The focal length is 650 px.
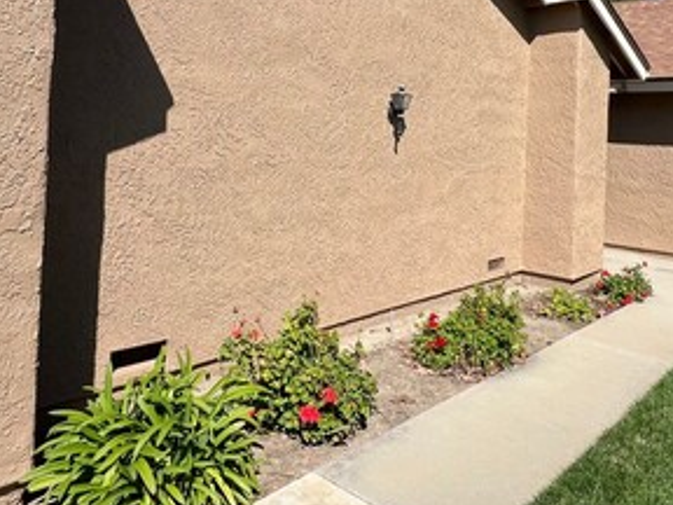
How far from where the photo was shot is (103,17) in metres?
4.60

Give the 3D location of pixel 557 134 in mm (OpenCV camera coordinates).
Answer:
(3196, -1740, 8972)

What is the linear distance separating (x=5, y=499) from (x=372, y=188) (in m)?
4.36

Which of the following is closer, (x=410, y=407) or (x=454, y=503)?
(x=454, y=503)

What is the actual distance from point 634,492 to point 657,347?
3.51 m

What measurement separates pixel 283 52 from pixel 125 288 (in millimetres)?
2498

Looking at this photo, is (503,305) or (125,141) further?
(503,305)

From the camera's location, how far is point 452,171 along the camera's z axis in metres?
8.22

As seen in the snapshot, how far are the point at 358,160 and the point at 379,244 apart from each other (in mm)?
1046

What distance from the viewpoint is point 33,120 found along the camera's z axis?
3608mm

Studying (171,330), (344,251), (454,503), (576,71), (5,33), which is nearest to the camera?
(5,33)

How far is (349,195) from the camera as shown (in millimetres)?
6922

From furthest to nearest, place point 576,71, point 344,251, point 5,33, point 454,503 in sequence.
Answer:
point 576,71 → point 344,251 → point 454,503 → point 5,33

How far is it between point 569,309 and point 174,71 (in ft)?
19.3

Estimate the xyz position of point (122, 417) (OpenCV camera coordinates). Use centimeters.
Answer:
(-133, 97, 444)

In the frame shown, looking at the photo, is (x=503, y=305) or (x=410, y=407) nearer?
(x=410, y=407)

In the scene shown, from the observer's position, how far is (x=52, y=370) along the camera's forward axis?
193 inches

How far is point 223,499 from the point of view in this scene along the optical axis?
4368mm

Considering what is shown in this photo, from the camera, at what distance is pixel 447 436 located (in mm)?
5375

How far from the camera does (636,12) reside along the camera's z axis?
14.1 m

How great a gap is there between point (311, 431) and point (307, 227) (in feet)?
6.67

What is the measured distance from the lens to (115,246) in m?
5.03

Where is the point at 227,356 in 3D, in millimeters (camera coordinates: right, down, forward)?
(-870, 782, 5629)
